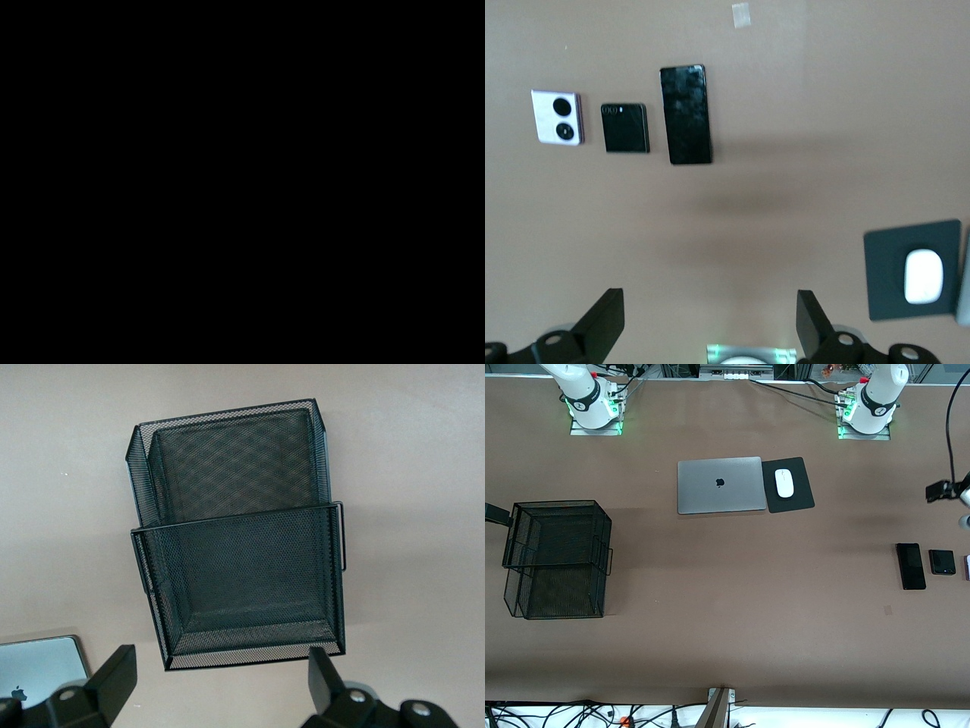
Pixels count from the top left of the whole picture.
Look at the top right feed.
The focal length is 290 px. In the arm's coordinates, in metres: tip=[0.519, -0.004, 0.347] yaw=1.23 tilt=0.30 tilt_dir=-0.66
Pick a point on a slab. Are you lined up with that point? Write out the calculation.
Slab: pixel (686, 113)
Going straight down, the gripper lands at: (743, 147)
Offset right in the picture ≈ -0.092 m
Offset up in the picture ≈ 0.055 m
Picture right, in the arm's axes = (cos(yaw), sin(yaw)) = (cos(1.23), sin(1.23)) = (0.334, 0.942)
Picture up, in the arm's axes = (-sin(yaw), cos(yaw)) = (-0.942, 0.334)
Move = offset right × picture right + offset up × picture up = -0.092 × (0.334, 0.942) + 0.055 × (-0.942, 0.334) = (-0.083, -0.068) m
New position = tip + move = (0.519, -0.004) + (-0.083, -0.068) = (0.436, -0.072) m
Length of the move = √((-0.083)² + (-0.068)²) = 0.107 m
Lined up (within 0.02 m)? 0.107 ≥ 0.02, so no
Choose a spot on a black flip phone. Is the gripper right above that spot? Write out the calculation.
Black flip phone: pixel (624, 127)
Going straight down, the gripper lands at: (743, 147)
Offset right in the picture ≈ -0.196 m
Offset up in the picture ≈ 0.035 m
Picture right, in the arm's axes = (cos(yaw), sin(yaw)) = (cos(1.23), sin(1.23)) = (0.334, 0.942)
Picture up, in the arm's axes = (-sin(yaw), cos(yaw)) = (-0.942, 0.334)
Move = offset right × picture right + offset up × picture up = -0.196 × (0.334, 0.942) + 0.035 × (-0.942, 0.334) = (-0.098, -0.173) m
New position = tip + move = (0.519, -0.004) + (-0.098, -0.173) = (0.421, -0.177) m
Length of the move = √((-0.098)² + (-0.173)²) = 0.199 m
Lined up (within 0.02 m)? 0.199 ≥ 0.02, so no
